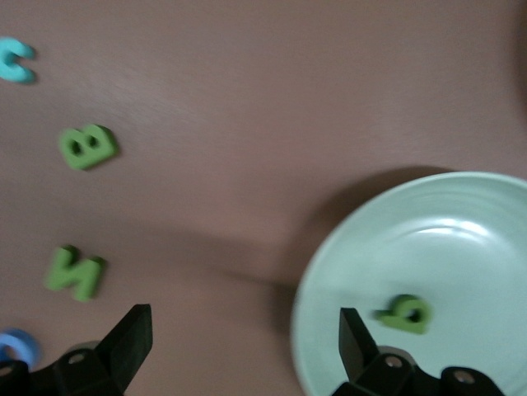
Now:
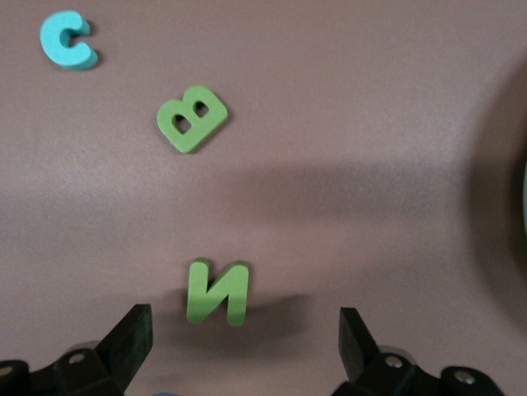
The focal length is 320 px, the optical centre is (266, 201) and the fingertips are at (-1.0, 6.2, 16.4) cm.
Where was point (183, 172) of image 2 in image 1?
[72, 181]
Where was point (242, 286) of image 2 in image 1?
[92, 276]
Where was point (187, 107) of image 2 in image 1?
[83, 139]
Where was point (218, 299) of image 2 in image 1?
[72, 278]
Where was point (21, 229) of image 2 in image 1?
out of view
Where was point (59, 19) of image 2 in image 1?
[6, 43]
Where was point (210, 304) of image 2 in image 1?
[64, 280]
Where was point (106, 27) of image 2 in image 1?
[44, 55]
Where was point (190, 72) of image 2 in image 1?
[99, 109]
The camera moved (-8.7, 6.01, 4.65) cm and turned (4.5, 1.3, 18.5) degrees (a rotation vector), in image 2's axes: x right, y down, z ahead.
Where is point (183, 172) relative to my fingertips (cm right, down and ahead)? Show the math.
Same point in image 1: (72, 181)
Lens distortion: small
Without the rotation = (72, 181) rotated by (-4.5, -1.3, -18.5) degrees = (69, 271)
Shift in x = 69 - 183 = -114 px
Pixels from centre = 69 - 266 = -197 px
Depth = (focal length * move right - pixels from centre * move ahead) / shift = (320 * (-8.7) - (-197) * 4.65) / (-114) = (-2784 - (-916.05)) / (-114) = -1867.95 / (-114) = 16.4 cm
Right of the camera = (x - centre x) * depth / focal length = (183 - 266) * 16.4 / 320 = -4.3 cm
Down from the camera = (y - centre y) * depth / focal length = (172 - 201) * 16.4 / 320 = -1.5 cm
From the fingertips = (right, down, depth) - fingertips = (-4.3, -1.5, 16.4) - (-1.0, 6.2, 16.4) = (-3.3, -7.7, 0.0) cm
Between the fingers? no
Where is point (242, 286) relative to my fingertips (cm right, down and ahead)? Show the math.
Same point in image 1: (92, 276)
Lens distortion: small
Without the rotation = (92, 276) rotated by (-4.5, -1.3, -18.5) degrees = (116, 359)
Shift in x = 116 - 242 = -126 px
Pixels from centre = 116 - 266 = -150 px
Depth = (focal length * move right - pixels from centre * move ahead) / shift = (320 * (-8.7) - (-150) * 4.65) / (-126) = (-2784 - (-697.5)) / (-126) = -2086.5 / (-126) = 16.6 cm
Right of the camera = (x - centre x) * depth / focal length = (242 - 266) * 16.6 / 320 = -1.2 cm
Down from the camera = (y - centre y) * depth / focal length = (286 - 201) * 16.6 / 320 = 4.4 cm
From the fingertips = (right, down, depth) - fingertips = (-1.2, 4.4, 16.6) - (-1.0, 6.2, 16.4) = (-0.2, -1.8, 0.2) cm
Between the fingers? no
